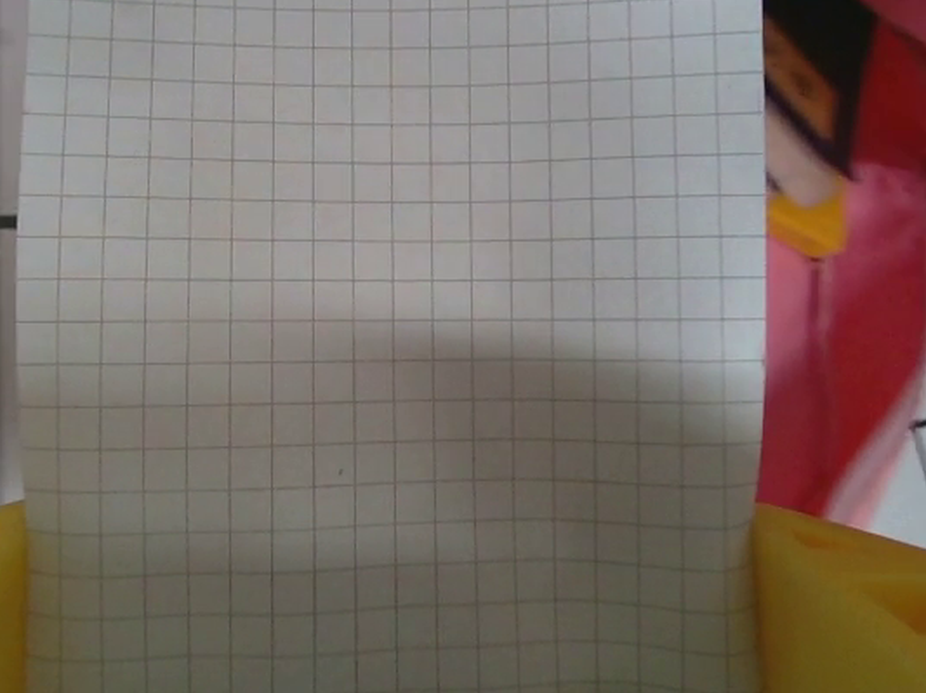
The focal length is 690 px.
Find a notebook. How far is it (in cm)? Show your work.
Location: (388, 250)
Endpoints: (18, 283), (763, 283)
Size in pixels = 763 - 18 = 745 px
Physical size: about 8.0 cm
Distance from the camera = focal length * physical size / size in pixels = 690 * 8.0 / 745 = 7.4 cm
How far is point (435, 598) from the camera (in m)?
0.073
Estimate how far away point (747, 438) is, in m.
0.072
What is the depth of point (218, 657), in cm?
7.2
